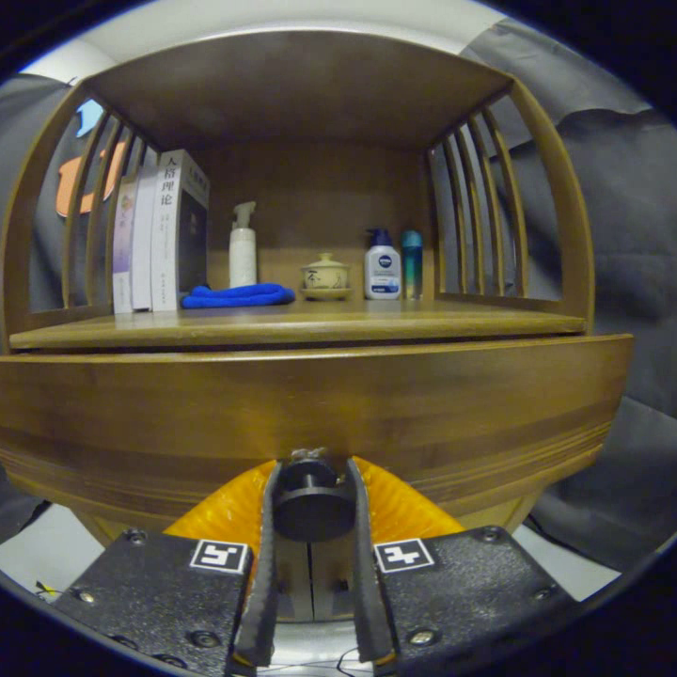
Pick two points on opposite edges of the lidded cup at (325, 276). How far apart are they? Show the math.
Physical size ≈ 7.3 cm
Opposite edges: (302, 276), (350, 276)
Size in pixels = 350 - 302 = 48 px
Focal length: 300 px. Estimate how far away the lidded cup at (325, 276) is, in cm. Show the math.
Distance = focal length × physical size / size in pixels = 300 × 7.3 / 48 = 45.6 cm
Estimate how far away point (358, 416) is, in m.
0.153
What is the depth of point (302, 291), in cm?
45.8
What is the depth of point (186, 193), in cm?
35.2
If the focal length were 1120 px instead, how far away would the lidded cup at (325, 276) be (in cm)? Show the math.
Distance = focal length × physical size / size in pixels = 1120 × 7.3 / 48 = 170.3 cm
